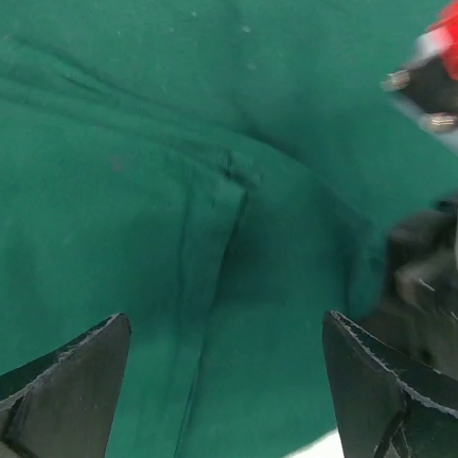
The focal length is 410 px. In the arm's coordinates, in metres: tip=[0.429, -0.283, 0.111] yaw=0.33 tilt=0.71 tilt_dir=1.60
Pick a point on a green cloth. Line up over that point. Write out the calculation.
Green cloth: at (192, 190)
Going straight down, the gripper lands at: (203, 284)
Offset right in the image: about -0.005 m
Offset up in the image: about 0.045 m
Image right, in the arm's axes = (cos(yaw), sin(yaw)) = (cos(0.33), sin(0.33)) = (0.946, 0.324)
Image up, in the arm's axes = (-sin(yaw), cos(yaw)) = (-0.324, 0.946)
Move = offset right * image right + offset up * image up = -0.005 * (0.946, 0.324) + 0.045 * (-0.324, 0.946) = (-0.019, 0.041) m
Target = tip + move = (0.429, -0.283) + (-0.019, 0.041) = (0.410, -0.242) m
Distance to move = sqrt((-0.019)^2 + 0.041^2) = 0.045 m
Already lined up (within 0.02 m)? 0.045 >= 0.02, so no
